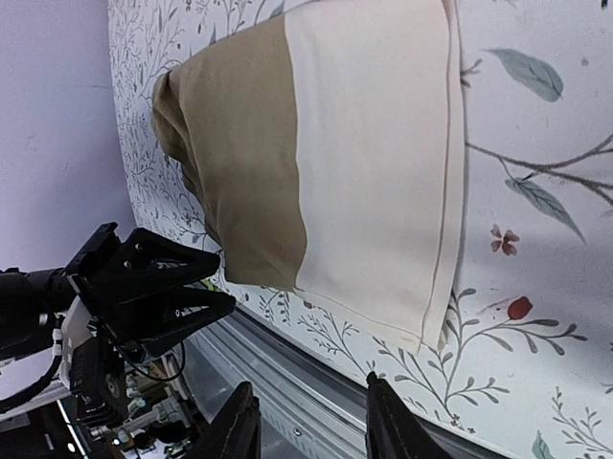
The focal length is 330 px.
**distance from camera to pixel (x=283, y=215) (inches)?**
7.0 in.

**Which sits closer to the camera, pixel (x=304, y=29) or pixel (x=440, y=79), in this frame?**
Pixel (x=440, y=79).

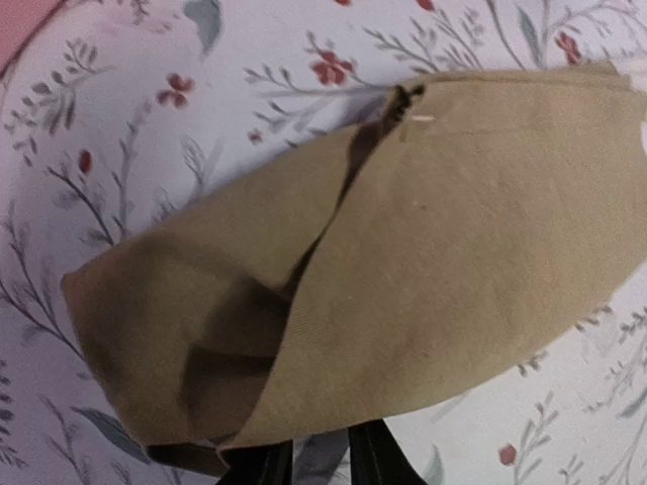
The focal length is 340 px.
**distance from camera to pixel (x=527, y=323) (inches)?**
3.4 in.

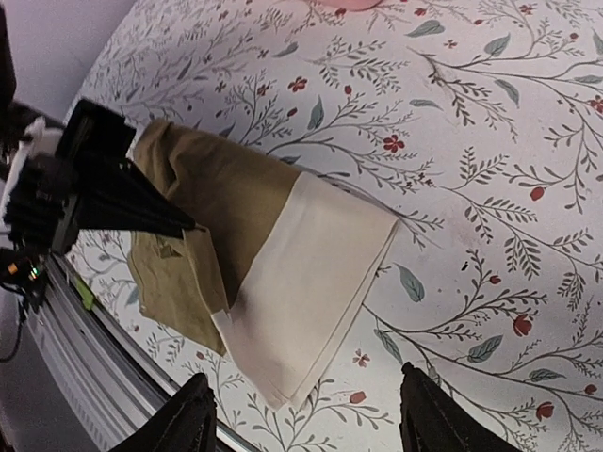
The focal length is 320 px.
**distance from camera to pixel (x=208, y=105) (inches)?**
11.9 in.

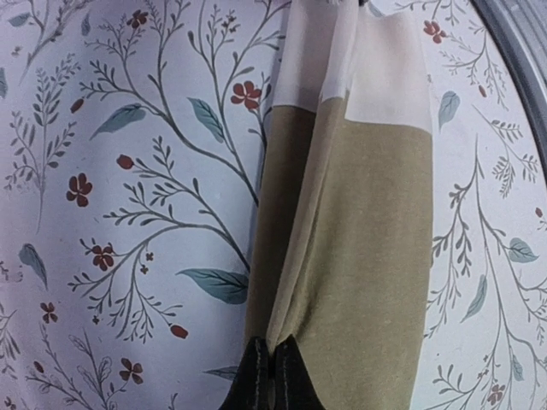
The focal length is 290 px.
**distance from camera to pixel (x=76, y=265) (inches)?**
4.7 in.

